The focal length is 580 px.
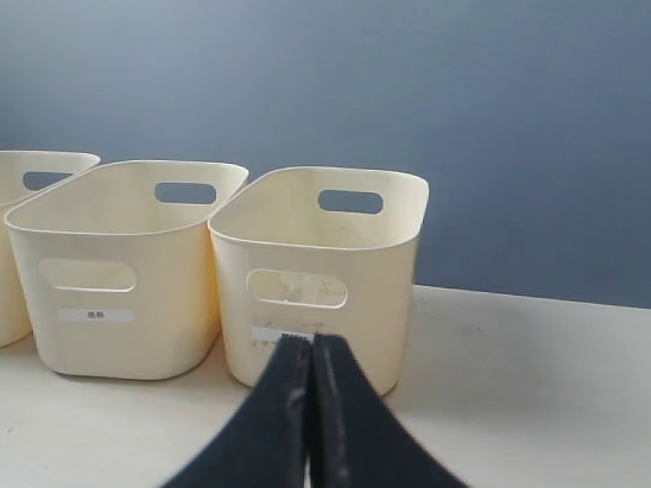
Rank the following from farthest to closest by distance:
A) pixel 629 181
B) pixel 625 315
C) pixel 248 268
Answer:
pixel 629 181 > pixel 625 315 > pixel 248 268

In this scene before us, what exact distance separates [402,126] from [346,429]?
0.88m

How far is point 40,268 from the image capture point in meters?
0.48

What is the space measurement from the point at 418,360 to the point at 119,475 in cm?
27.4

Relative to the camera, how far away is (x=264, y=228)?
62.0 centimetres

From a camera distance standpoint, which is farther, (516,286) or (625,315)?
(516,286)

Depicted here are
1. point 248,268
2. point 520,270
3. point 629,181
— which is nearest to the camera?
point 248,268

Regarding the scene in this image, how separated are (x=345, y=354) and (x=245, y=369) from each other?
1.328 ft

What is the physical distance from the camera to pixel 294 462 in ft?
0.25

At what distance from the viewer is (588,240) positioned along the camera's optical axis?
0.91 metres

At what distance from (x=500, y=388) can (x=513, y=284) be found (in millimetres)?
489

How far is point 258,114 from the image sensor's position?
39.21 inches

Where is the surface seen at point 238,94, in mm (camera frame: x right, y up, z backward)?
(-150, 257, -992)

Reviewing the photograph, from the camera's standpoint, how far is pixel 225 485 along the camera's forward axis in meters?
0.07

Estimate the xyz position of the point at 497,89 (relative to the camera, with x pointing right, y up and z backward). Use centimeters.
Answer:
(25.5, 23.0, -86.9)

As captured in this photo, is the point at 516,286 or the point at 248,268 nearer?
the point at 248,268

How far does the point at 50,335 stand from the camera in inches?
19.88

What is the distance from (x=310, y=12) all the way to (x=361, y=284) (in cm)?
61.0

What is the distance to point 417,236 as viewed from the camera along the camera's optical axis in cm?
45.5

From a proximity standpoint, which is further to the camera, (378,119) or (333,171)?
(378,119)

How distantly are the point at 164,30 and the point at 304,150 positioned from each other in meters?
0.31

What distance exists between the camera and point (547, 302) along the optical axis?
66.8 centimetres

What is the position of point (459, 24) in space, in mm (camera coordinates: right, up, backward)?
(194, 320, -848)
